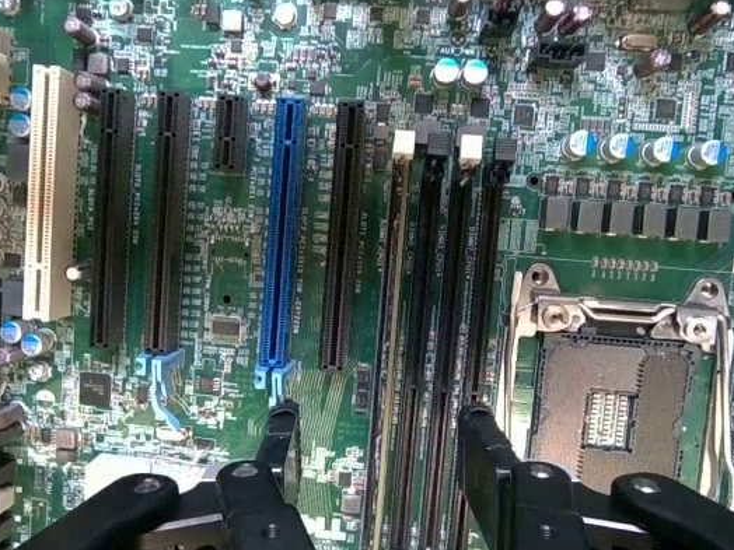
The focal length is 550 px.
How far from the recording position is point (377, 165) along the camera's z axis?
7.44 inches

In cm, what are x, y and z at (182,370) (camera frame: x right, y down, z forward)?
(-6.7, 3.4, 19.6)

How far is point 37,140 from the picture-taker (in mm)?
175

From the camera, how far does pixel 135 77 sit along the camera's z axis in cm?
18.8

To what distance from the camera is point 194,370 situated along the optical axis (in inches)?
7.72

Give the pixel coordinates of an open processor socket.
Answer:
(617,388)

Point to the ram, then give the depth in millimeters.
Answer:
(388,346), 192 millimeters

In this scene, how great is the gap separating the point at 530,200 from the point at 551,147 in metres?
0.019

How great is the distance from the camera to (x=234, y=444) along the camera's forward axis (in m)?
0.198

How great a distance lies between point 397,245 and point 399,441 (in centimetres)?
6.9

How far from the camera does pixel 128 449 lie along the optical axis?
19.9cm

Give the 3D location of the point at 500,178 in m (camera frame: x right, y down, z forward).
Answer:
(0.042, -0.031, 0.178)

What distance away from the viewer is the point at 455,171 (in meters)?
0.185

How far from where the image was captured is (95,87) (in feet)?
0.597

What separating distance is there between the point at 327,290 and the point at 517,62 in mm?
100

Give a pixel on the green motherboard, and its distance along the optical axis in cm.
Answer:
[212,276], 19.4 cm

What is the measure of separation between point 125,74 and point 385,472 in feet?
0.551
